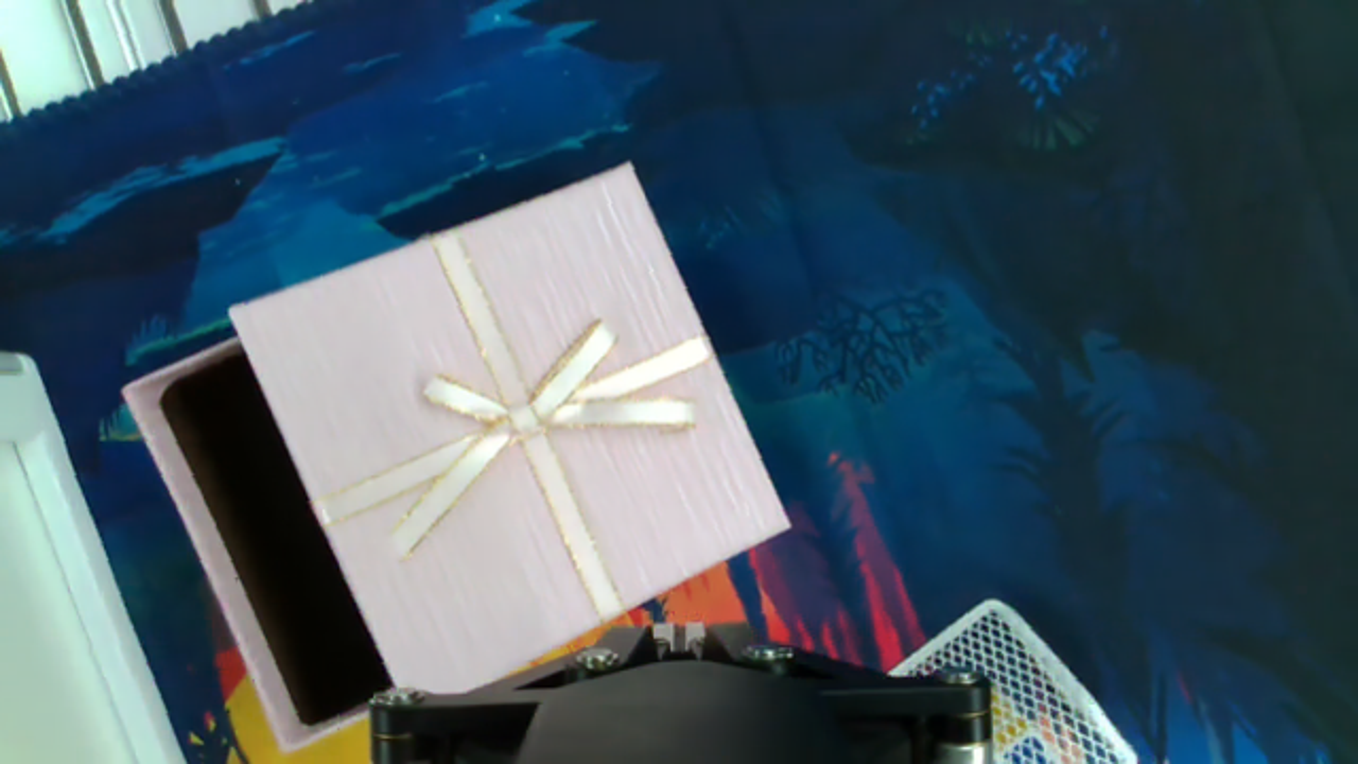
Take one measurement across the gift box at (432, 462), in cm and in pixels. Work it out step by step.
Real size ≈ 20.1 cm
Opposite edges: (205, 563), (704, 343)
Apparent size = √((704 − 205)² + (563 − 343)²) = 545 px
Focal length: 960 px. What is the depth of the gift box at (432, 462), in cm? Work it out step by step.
Distance from the camera = focal length × real size / apparent size = 960 × 20.1 / 545 = 35.4 cm
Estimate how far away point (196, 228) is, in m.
0.418
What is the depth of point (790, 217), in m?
0.413
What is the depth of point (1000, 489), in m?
0.416
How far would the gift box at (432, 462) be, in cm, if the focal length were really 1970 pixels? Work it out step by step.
Distance from the camera = focal length × real size / apparent size = 1970 × 20.1 / 545 = 72.7 cm
